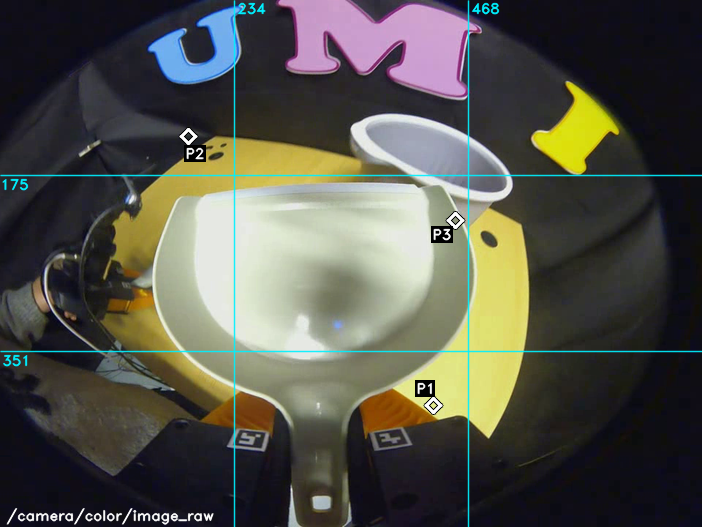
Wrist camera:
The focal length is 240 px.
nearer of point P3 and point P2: point P3
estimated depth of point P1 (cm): 31
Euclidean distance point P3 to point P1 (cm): 34
